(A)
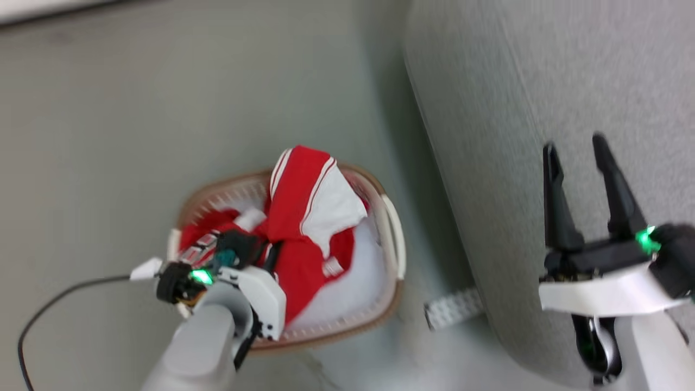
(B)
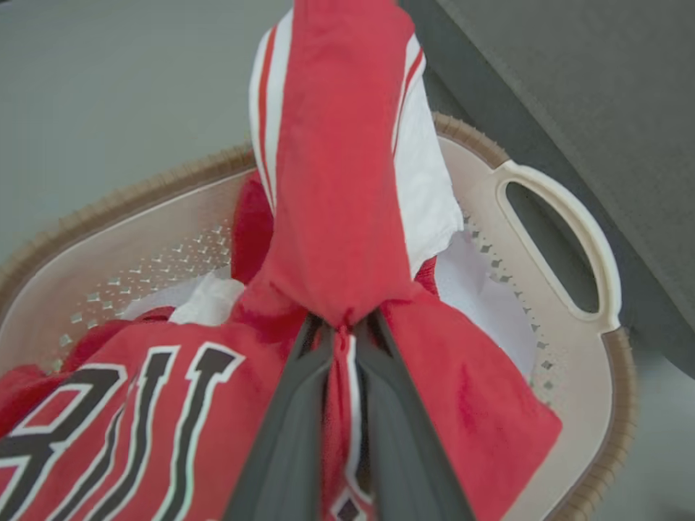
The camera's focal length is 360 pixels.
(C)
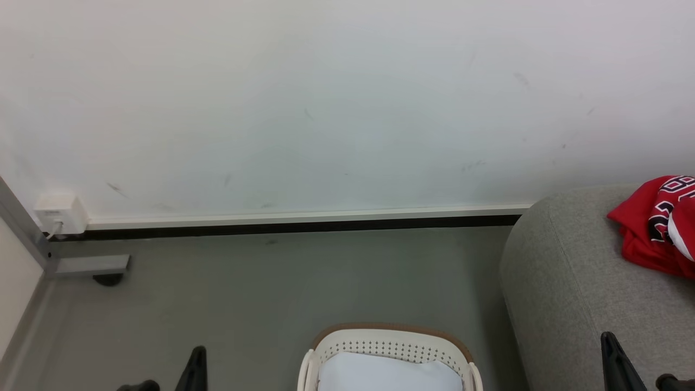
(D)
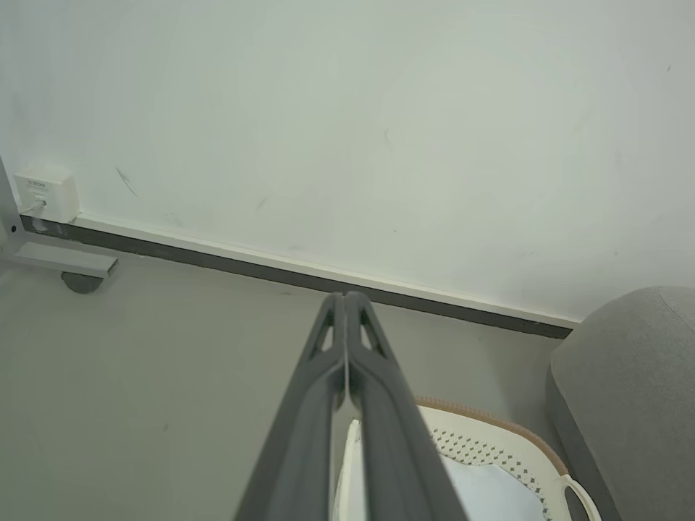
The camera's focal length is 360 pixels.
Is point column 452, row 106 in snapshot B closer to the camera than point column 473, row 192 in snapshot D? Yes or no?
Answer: Yes
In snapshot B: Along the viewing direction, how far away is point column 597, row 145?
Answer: About 10.2 inches
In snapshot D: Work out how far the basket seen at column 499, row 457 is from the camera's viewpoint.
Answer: About 20.1 inches
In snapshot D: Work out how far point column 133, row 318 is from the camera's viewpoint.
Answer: About 25.3 inches
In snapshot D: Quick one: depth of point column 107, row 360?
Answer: About 22.3 inches
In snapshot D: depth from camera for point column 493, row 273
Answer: About 31.9 inches
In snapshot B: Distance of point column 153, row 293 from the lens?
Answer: About 9.5 inches
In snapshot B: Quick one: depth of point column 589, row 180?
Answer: About 10.9 inches
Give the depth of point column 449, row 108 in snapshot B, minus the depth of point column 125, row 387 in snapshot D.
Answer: -6.9 inches
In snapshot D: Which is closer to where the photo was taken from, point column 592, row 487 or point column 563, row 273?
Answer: Point column 592, row 487
